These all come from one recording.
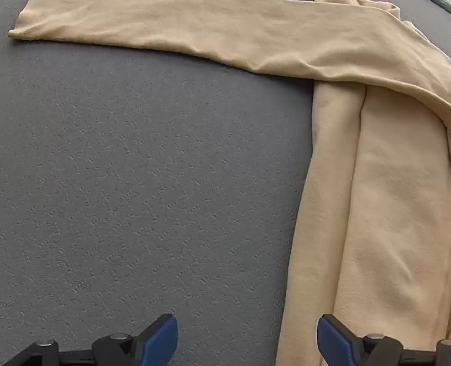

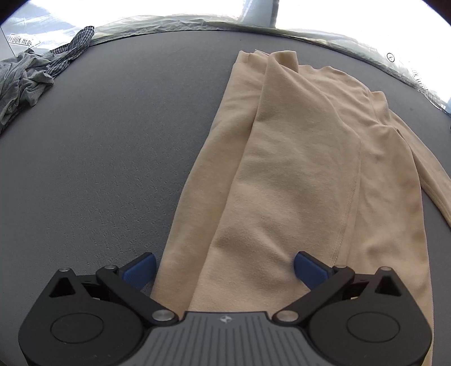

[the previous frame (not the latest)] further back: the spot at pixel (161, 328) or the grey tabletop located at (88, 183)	grey tabletop located at (88, 183)
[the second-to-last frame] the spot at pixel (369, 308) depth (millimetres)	180
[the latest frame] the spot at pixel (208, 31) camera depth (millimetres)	360
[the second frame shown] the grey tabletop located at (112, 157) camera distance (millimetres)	168
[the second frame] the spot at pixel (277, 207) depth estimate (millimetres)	139
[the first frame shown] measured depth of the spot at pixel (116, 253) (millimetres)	174
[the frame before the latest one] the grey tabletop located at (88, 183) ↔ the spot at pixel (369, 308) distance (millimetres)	183
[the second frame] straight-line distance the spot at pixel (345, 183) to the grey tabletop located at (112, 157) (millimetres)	201
